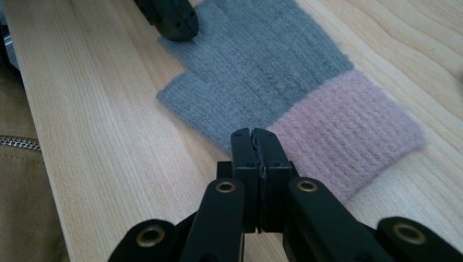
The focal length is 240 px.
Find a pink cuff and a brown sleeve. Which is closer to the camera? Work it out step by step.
Pink cuff: at (349, 126), depth ≈ 11.6 cm
Brown sleeve: at (20, 163), depth ≈ 15.8 cm
Compare the depths: 11.6 < 15.8
Answer: pink cuff
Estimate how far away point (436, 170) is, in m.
0.118
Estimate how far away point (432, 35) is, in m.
0.144
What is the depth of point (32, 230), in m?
0.153
